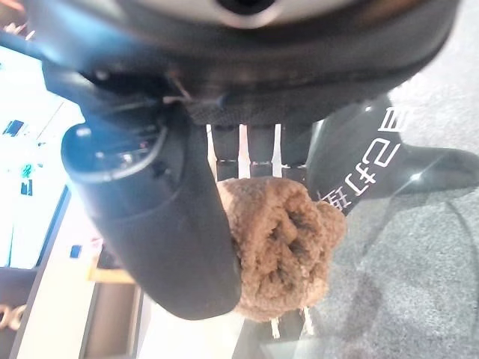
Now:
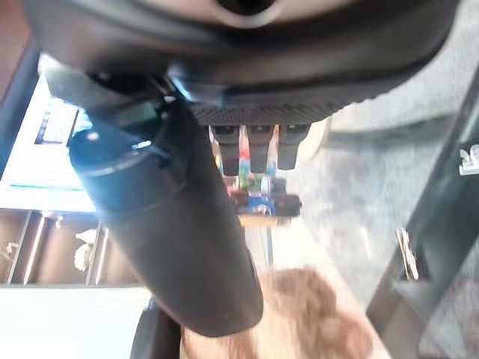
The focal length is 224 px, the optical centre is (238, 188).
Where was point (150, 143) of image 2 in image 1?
moved
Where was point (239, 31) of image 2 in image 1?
on the gripper
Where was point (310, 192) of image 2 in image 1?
hidden
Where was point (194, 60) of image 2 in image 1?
on the gripper
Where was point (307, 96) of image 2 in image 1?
on the gripper
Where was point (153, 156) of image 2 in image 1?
moved
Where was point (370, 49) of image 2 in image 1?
on the gripper
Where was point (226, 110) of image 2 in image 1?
on the gripper
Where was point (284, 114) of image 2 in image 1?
on the gripper
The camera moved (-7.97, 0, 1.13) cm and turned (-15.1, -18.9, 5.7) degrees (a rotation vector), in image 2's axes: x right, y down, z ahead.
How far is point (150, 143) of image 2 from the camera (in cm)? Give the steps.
Match in image 1: it moved, so can't triangulate
Estimated depth ~ 5.0 cm
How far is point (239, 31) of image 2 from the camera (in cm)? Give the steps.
Match in image 1: it moves with the camera, so can't triangulate
Estimated depth ~ 4.2 cm
